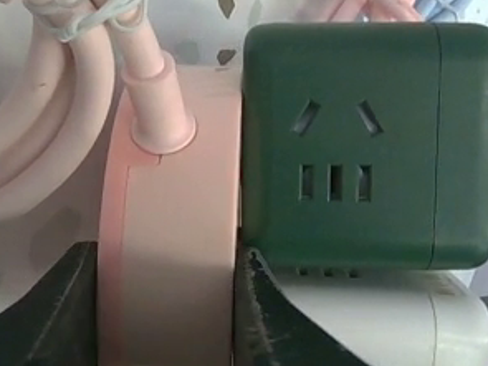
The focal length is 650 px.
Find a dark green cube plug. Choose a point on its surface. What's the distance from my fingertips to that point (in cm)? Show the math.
Where the fingertips would meet: at (165, 257), depth ≈ 14.8 cm
Dark green cube plug: at (373, 120), depth ≈ 14.2 cm
Forward = object depth - fingertip depth = 14.2 - 14.8 = -0.6 cm
Right of the fingertips ≈ 4.6 cm
Down from the fingertips ≈ -3.1 cm
Distance = sqrt(forward^2 + right^2 + down^2) = sqrt((-0.6)^2 + 4.6^2 + (-3.1)^2) = 5.6 cm
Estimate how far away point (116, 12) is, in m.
0.11
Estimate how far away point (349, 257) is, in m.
0.14
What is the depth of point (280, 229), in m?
0.14
